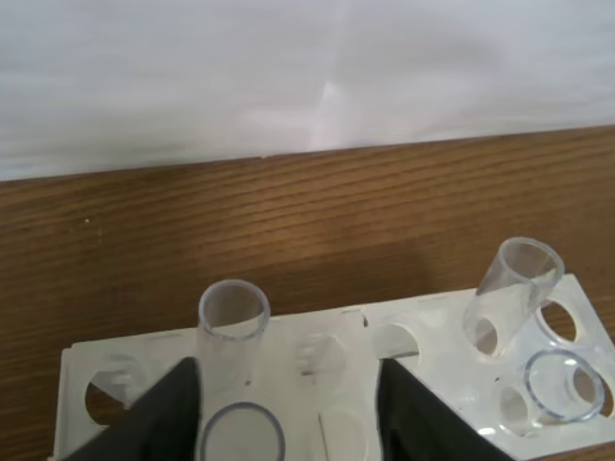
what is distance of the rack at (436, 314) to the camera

The rack at (436, 314) appears at a camera distance of 0.142 m.

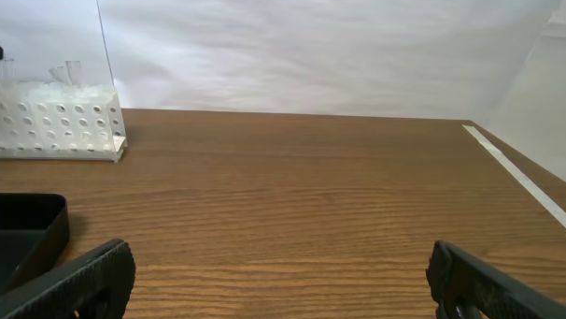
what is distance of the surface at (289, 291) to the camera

The surface at (289, 291) appears at a camera distance of 0.281 m.

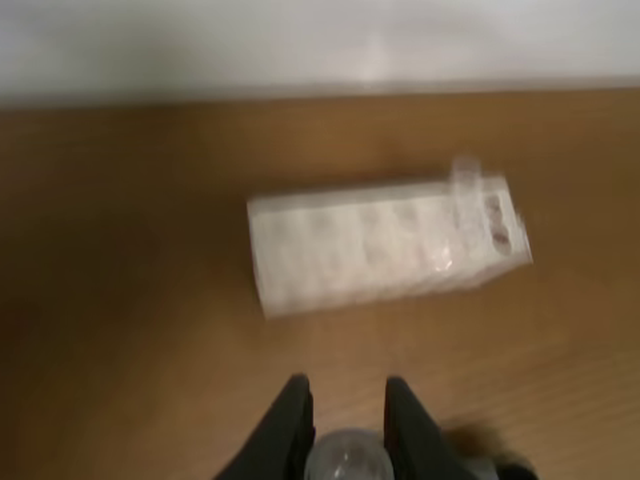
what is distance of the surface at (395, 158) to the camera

The surface at (395, 158) appears at a camera distance of 0.382 m.

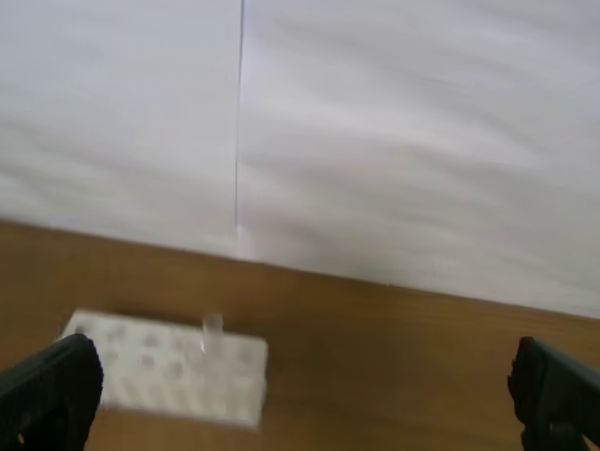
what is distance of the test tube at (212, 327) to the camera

The test tube at (212, 327) appears at a camera distance of 0.388 m.

